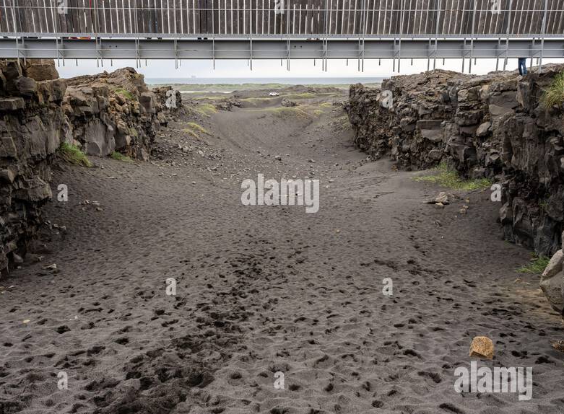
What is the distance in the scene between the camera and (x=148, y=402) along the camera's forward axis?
732 cm

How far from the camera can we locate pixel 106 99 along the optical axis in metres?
27.9

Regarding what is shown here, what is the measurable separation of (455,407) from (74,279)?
11019 millimetres

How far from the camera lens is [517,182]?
55.6ft

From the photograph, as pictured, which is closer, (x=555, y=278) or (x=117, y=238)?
(x=555, y=278)

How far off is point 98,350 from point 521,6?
16.4 metres

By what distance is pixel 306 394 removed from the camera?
7621mm

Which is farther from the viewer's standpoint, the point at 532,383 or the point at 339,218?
the point at 339,218

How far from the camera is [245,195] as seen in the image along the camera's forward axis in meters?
25.5

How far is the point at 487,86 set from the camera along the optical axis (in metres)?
23.5

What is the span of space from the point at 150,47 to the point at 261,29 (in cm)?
359

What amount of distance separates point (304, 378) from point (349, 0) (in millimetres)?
12663

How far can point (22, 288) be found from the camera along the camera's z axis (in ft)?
44.5

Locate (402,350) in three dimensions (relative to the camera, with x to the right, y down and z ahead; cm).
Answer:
(223, 266, 911)

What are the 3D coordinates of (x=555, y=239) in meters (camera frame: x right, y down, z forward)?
(8.03, 0.97, 14.57)

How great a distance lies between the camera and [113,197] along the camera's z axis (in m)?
21.7

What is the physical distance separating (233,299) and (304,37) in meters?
8.95

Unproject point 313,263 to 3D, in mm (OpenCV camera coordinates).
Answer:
(960, 1730, 15015)

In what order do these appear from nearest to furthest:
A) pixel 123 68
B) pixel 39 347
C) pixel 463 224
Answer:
pixel 39 347 < pixel 463 224 < pixel 123 68

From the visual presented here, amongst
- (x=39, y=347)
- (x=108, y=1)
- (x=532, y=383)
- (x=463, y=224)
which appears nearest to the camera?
(x=532, y=383)

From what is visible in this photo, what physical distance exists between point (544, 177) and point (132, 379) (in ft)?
42.3

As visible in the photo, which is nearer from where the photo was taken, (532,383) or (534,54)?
(532,383)

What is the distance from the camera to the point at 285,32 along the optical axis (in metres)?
16.3
